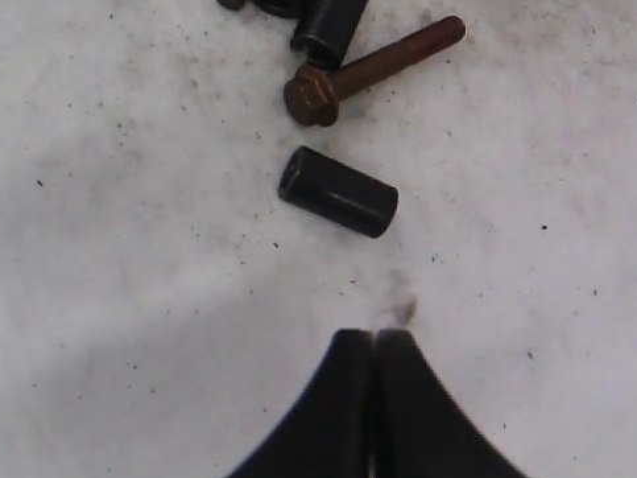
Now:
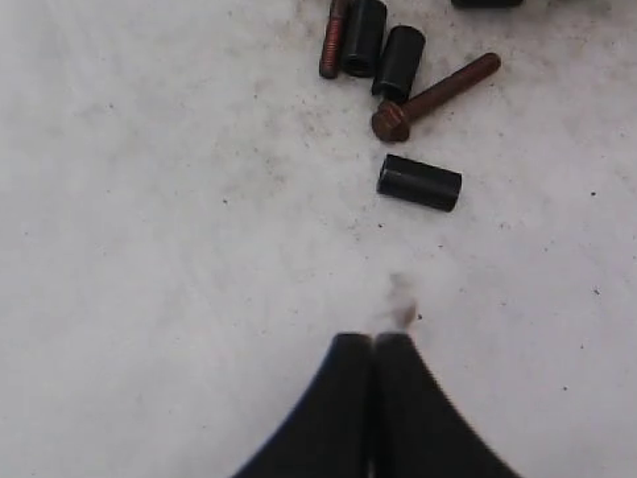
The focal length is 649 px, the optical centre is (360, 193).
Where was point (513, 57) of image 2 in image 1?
[479, 27]
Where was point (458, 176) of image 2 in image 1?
[392, 192]
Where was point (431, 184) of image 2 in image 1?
[357, 199]
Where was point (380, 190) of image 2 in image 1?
[284, 197]
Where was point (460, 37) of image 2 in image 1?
out of view
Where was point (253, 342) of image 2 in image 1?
[60, 413]
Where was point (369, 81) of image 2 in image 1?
[290, 25]
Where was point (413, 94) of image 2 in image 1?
[348, 59]
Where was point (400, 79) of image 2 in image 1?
[334, 37]
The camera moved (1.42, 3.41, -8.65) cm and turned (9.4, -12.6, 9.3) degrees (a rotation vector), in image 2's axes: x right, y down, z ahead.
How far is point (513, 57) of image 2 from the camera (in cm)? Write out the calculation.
In image 1: (479, 27)
Lens distortion: small
Corrected for the turn = (479, 27) rotated by (-9.4, 12.6, -9.3) degrees = (607, 101)
Shift in x = 607 - 513 = 94 px
Pixels from centre = 607 - 360 = 247 px
Depth = (focal length · move right - pixels from centre · move ahead) / shift = (649 · 1.42 - 247 · (-8.65)) / 94 = (921.58 - (-2136.55)) / 94 = 3058.13 / 94 = 32.5 cm
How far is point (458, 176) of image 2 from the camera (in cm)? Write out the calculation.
In image 1: (392, 192)
Lens distortion: small
Corrected for the turn = (392, 192) rotated by (-9.4, 12.6, -9.3) degrees = (548, 284)
Shift in y = 284 - 176 = 108 px
Pixels from centre = 284 - 193 = 91 px
Depth = (focal length · move down - pixels from centre · move ahead) / shift = (649 · 3.41 - 91 · (-8.65)) / 108 = (2213.09 - (-787.15)) / 108 = 3000.24 / 108 = 27.8 cm
